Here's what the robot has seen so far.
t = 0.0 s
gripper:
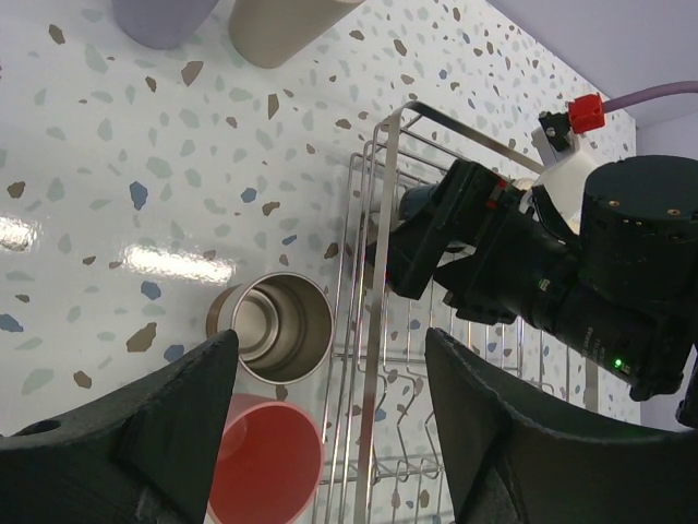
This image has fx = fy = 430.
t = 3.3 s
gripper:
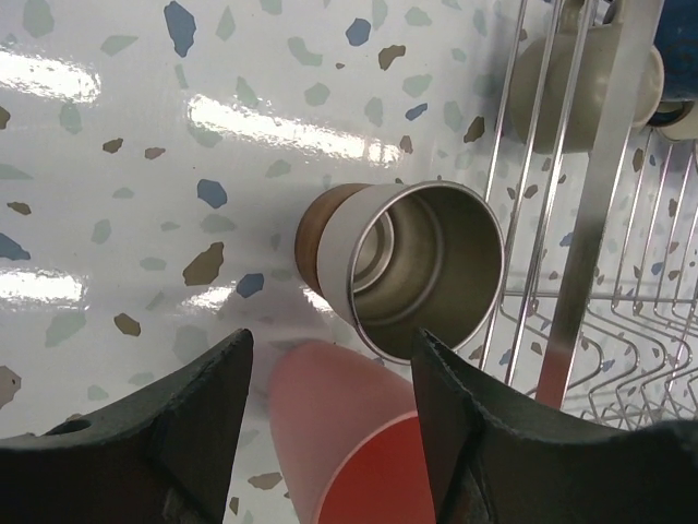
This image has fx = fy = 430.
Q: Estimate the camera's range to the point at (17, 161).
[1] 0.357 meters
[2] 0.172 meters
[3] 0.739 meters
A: [2]
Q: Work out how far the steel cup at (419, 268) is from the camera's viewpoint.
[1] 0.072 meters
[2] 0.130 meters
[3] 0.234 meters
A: [3]
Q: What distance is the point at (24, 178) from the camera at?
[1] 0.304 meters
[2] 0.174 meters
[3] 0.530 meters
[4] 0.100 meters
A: [2]
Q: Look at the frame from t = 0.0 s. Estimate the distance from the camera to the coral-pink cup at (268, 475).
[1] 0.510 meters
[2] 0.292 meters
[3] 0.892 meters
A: [2]
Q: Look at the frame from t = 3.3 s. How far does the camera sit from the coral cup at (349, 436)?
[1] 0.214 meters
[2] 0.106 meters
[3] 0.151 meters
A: [3]
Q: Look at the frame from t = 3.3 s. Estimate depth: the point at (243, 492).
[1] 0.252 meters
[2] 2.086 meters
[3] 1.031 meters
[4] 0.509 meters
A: [1]
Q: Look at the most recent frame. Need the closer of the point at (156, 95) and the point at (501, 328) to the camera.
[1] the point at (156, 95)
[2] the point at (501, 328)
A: [1]
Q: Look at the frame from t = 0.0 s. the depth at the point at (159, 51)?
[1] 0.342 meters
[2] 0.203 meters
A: [1]
